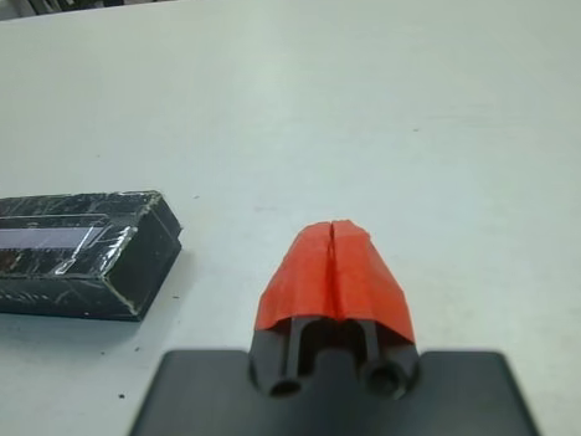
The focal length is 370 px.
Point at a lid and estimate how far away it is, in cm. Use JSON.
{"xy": [39, 222], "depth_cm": 16.5}
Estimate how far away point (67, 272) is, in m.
0.142
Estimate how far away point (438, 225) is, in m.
0.181
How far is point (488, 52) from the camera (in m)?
0.316
